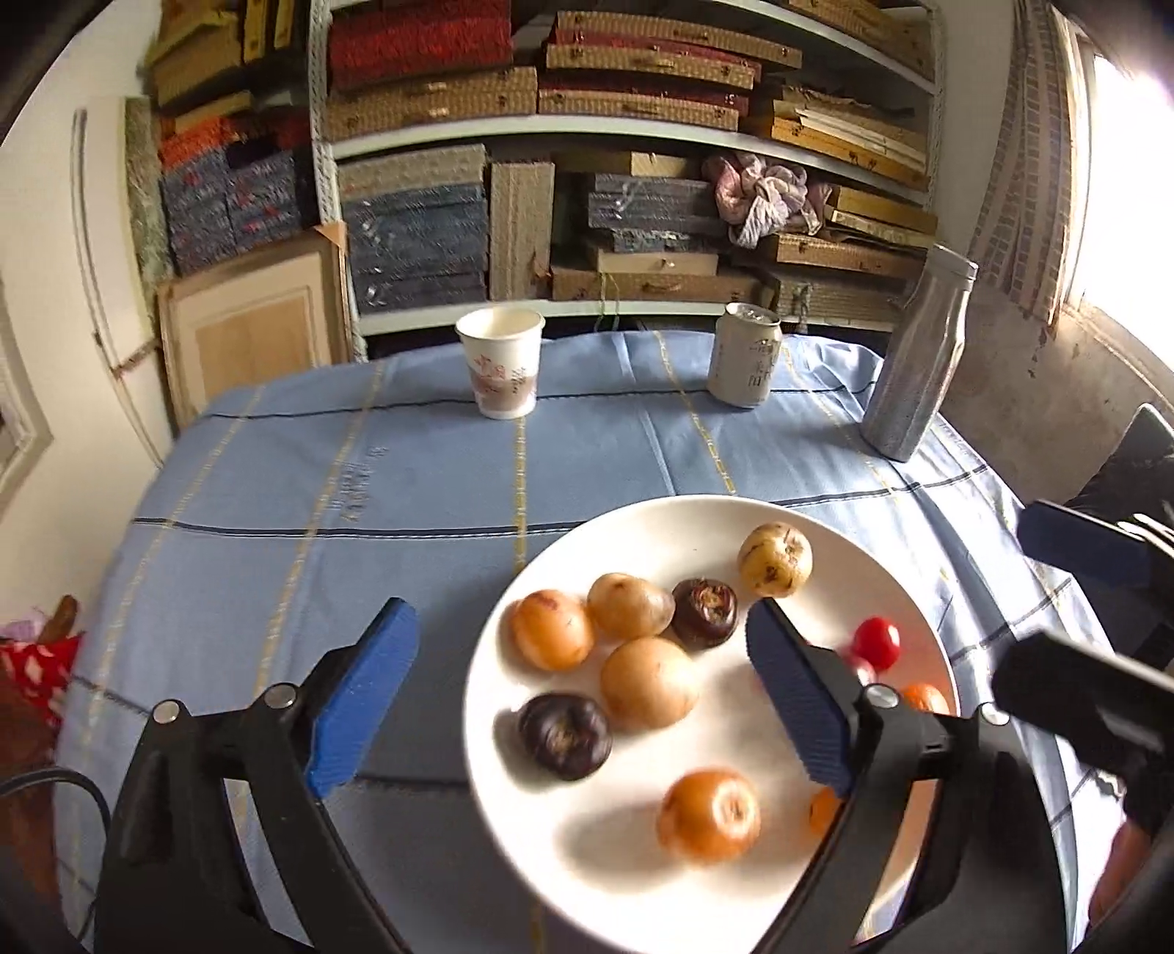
<question>Approaching the metal bottle at pixel (923, 359) to sweep it over to the paper cup: come at it from the left or right, in camera terms?</question>
<answer>Right</answer>
<question>Reading the scene right to left like a line of text, which comes first, the metal bottle at pixel (923, 359) or the paper cup?</question>
<answer>The metal bottle</answer>
